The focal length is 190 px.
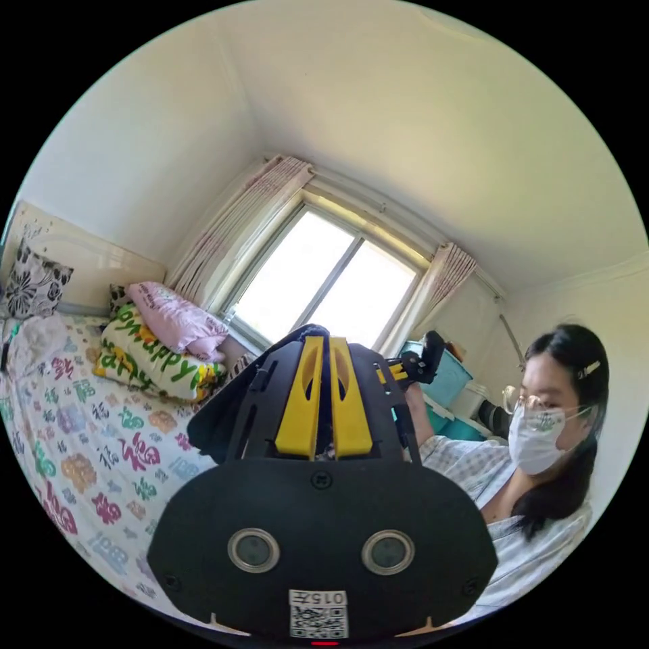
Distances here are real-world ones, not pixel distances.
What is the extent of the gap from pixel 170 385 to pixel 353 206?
192.1cm

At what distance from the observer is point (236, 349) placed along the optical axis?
1.29 m

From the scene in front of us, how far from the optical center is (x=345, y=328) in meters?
1.57

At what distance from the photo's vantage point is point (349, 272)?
1.62 m

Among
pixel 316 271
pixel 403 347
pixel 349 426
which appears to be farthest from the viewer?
pixel 316 271

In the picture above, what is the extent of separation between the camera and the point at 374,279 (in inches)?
62.80

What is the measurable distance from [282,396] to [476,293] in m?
1.92

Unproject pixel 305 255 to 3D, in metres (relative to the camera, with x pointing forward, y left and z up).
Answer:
(1.676, 0.196, 0.704)

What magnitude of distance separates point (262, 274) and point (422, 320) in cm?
143.6

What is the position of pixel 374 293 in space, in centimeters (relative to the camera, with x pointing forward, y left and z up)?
(158.4, -40.7, 33.1)

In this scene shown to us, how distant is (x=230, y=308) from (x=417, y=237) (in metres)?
1.75

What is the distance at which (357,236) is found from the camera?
163.6 centimetres

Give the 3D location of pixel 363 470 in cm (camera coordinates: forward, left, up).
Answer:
(4.8, -1.1, -4.2)

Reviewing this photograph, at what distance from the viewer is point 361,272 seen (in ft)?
5.30

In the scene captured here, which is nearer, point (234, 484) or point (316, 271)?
point (234, 484)

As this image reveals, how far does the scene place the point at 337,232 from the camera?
1.68 metres

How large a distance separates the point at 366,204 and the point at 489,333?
1611mm

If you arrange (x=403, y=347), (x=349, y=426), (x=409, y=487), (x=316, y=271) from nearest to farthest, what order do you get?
(x=409, y=487) < (x=349, y=426) < (x=403, y=347) < (x=316, y=271)

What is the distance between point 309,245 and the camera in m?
1.69

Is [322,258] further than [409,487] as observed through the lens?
Yes

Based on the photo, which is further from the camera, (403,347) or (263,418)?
(403,347)

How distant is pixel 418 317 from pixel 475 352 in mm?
693

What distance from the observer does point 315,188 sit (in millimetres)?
1561
